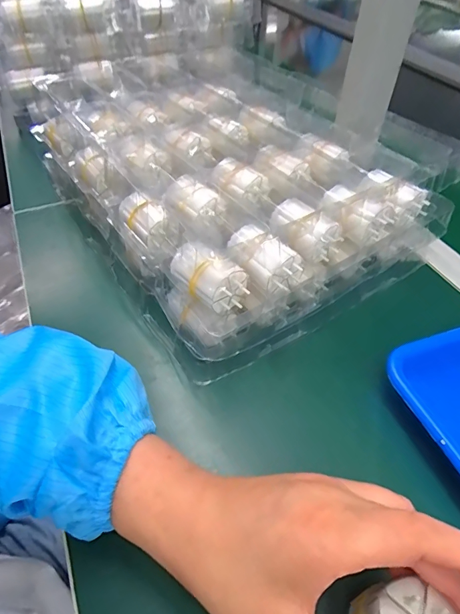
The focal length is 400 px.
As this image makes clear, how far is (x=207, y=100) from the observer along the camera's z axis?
53.5 cm

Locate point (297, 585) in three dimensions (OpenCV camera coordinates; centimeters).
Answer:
(2.9, 11.8, 16.7)

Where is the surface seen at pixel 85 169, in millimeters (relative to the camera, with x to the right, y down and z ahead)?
(-150, -142, 416)

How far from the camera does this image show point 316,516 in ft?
0.576

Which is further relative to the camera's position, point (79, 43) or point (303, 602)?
point (79, 43)

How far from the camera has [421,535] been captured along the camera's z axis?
16.8cm

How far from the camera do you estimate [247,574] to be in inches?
6.83

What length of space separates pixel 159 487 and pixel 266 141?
1.367 feet

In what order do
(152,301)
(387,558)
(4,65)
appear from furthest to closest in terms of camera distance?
1. (4,65)
2. (152,301)
3. (387,558)

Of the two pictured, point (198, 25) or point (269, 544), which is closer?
point (269, 544)

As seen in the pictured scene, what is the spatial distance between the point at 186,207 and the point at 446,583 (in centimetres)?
31.2

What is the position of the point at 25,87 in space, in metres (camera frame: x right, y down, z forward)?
(-0.311, -0.333, 0.611)

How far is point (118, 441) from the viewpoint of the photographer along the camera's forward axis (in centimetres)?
22.4

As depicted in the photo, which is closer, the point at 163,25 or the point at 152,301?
the point at 152,301

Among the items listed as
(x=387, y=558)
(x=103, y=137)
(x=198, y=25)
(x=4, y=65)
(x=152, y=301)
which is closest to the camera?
(x=387, y=558)

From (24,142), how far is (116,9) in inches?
9.36

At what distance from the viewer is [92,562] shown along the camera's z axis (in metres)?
0.226

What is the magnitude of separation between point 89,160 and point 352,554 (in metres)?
0.404

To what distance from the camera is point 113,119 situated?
1.576 ft

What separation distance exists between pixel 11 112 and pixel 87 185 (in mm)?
324

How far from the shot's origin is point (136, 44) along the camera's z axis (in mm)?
664

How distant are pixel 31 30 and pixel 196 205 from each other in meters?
0.442

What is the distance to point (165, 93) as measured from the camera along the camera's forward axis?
50.7 centimetres
